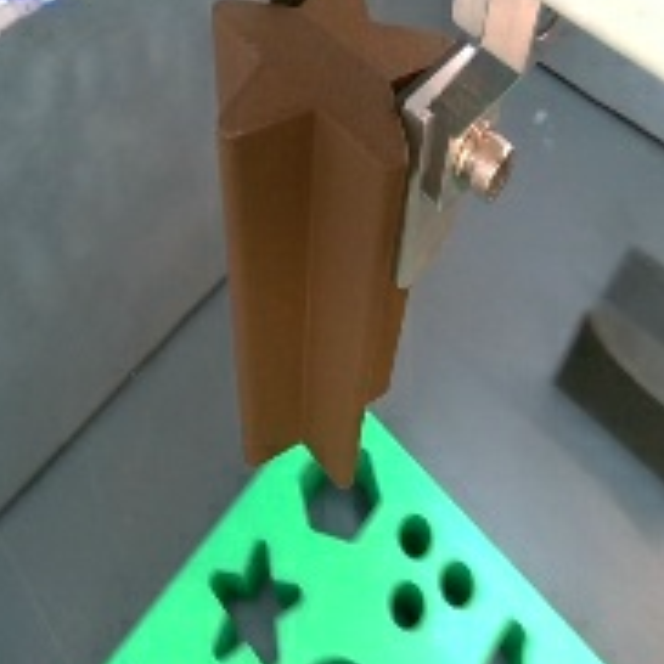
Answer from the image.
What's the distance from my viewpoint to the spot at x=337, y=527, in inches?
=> The camera is 16.2 in from the spot at x=337, y=527.
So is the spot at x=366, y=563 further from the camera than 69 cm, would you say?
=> No
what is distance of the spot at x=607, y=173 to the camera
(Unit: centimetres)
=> Close to 55.3 cm.
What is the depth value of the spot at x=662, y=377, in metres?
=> About 0.444 m.
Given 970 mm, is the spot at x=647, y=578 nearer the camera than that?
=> Yes
